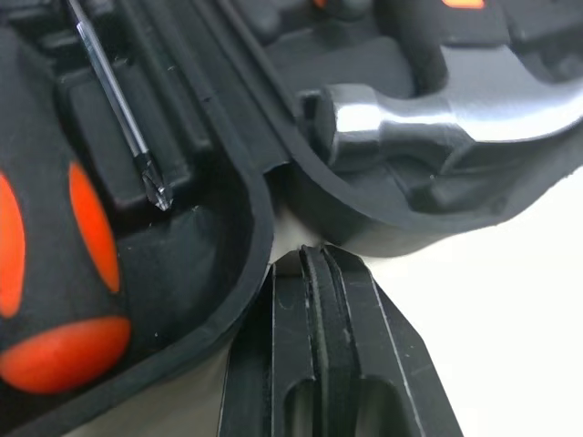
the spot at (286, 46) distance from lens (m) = 0.122
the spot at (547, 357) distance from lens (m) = 0.099
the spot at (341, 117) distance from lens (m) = 0.094
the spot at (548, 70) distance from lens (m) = 0.123
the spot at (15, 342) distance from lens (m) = 0.063
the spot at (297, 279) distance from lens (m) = 0.076
